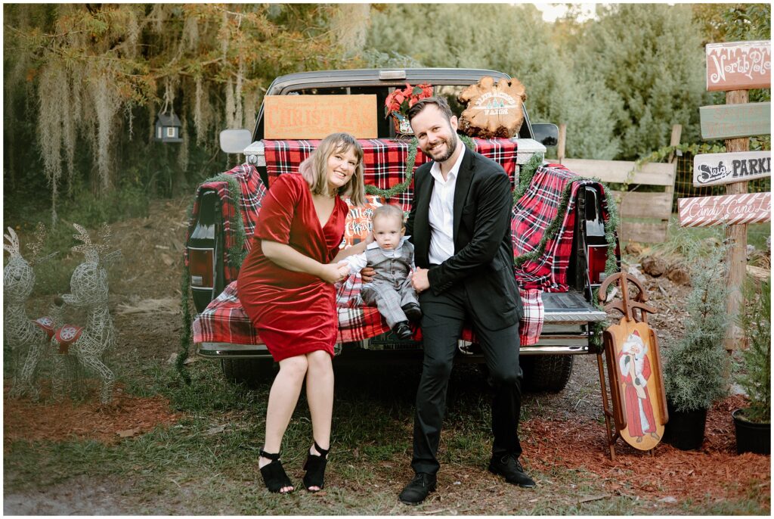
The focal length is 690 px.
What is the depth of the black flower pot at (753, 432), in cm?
343.9
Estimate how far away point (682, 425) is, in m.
3.592
